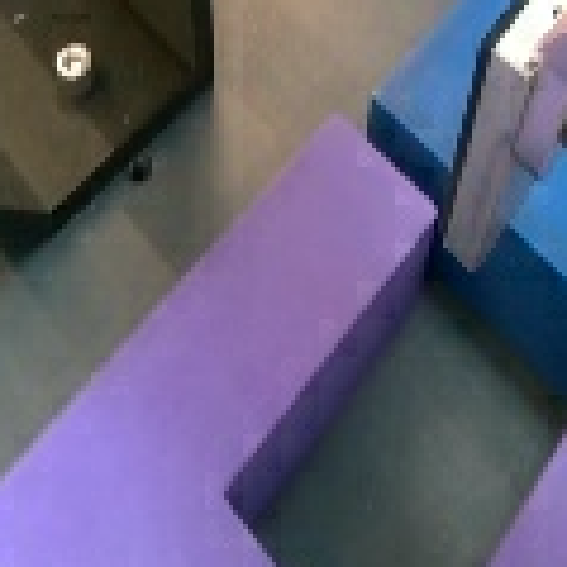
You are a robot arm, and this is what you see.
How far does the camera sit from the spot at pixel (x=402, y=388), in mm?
177 mm
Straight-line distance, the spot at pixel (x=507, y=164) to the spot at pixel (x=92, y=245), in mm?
109 mm
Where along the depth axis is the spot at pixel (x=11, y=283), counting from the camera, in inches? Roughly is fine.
7 in
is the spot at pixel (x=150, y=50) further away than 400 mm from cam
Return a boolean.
false
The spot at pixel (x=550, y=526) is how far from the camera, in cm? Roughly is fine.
13 cm
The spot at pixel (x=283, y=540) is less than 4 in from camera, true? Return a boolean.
false
